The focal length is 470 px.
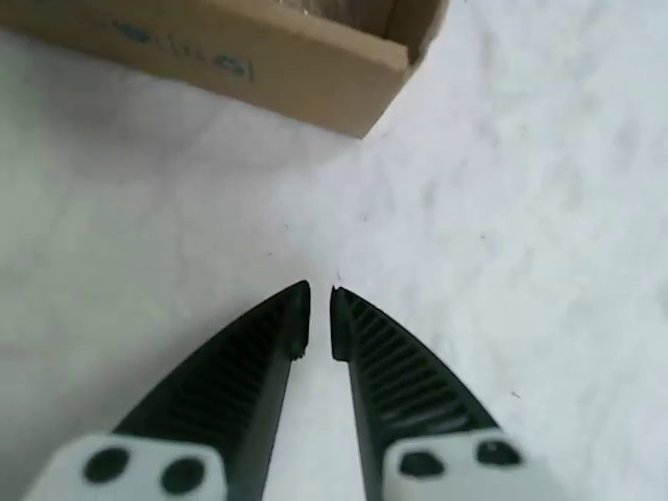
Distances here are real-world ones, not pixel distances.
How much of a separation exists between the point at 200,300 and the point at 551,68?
0.533 ft

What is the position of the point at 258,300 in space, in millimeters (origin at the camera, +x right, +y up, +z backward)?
(-30, -17, -167)

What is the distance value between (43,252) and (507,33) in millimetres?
189

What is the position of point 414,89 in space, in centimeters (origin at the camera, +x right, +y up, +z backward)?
(2.8, 6.2, -18.1)

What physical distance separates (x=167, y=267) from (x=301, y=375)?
5.9cm

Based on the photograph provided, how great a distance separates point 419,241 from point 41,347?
134mm

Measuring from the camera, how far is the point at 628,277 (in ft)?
0.611

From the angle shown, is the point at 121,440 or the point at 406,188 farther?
the point at 406,188

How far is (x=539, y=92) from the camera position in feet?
0.617

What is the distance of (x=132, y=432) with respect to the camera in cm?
8.5

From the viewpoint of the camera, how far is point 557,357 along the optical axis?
17.9 centimetres

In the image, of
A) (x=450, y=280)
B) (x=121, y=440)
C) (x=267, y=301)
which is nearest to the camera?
(x=121, y=440)

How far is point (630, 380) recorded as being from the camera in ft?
0.598

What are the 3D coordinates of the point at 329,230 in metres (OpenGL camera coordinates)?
(-0.005, 0.008, -0.172)

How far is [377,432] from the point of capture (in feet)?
0.285

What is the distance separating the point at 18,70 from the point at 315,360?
0.472ft

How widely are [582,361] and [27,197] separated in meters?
0.208

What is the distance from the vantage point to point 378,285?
173 mm

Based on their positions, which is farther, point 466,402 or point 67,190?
point 67,190

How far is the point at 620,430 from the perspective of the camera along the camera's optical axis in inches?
7.07

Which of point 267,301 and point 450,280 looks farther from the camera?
point 450,280

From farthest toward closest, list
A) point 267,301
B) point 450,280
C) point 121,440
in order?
point 450,280
point 267,301
point 121,440

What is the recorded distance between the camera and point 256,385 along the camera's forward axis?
0.101 m
